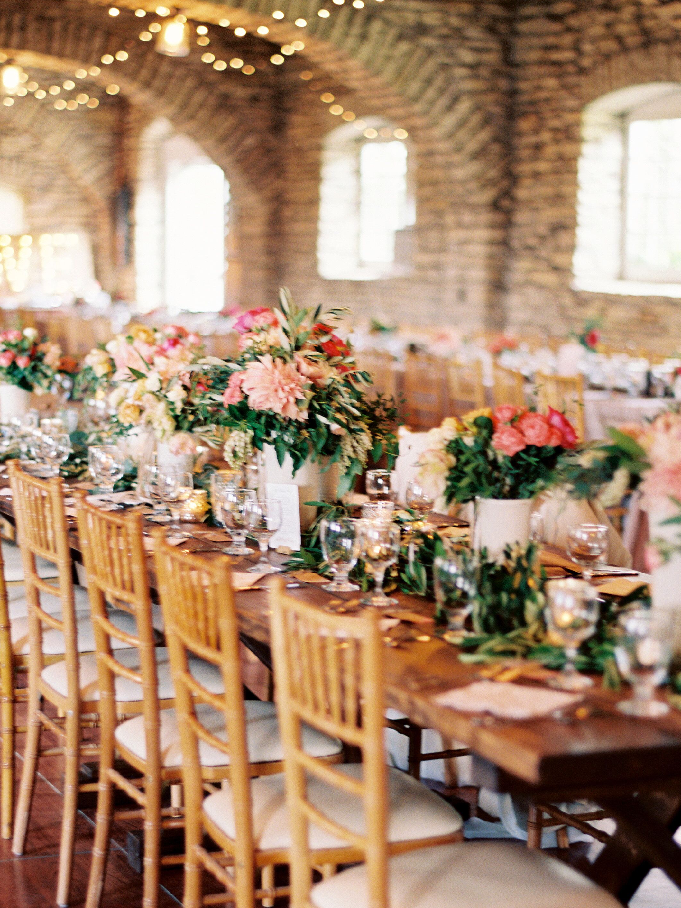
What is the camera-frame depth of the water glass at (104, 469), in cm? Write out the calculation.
Opposite edges: (106, 445), (106, 493)
True span parallel to the image plane ≈ 14.8 cm
Span in the image = 493 - 445 = 48 px
Focal length ≈ 1430 px
Depth = focal length * true span / span in the image = 1430 * 14.8 / 48 = 440.9 cm
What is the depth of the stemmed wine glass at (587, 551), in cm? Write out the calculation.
Opposite edges: (587, 523), (587, 580)
True span parallel to the image plane ≈ 12.7 cm
Span in the image = 580 - 523 = 57 px
Depth = focal length * true span / span in the image = 1430 * 12.7 / 57 = 318.6 cm
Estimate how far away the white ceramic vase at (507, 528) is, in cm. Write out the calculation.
Opposite edges: (499, 498), (499, 559)
True span parallel to the image plane ≈ 13.2 cm
Span in the image = 559 - 498 = 61 px
Depth = focal length * true span / span in the image = 1430 * 13.2 / 61 = 309.4 cm
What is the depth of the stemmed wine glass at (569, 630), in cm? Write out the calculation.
Opposite edges: (572, 578), (572, 690)
True span parallel to the image plane ≈ 19.9 cm
Span in the image = 690 - 578 = 112 px
Depth = focal length * true span / span in the image = 1430 * 19.9 / 112 = 254.1 cm
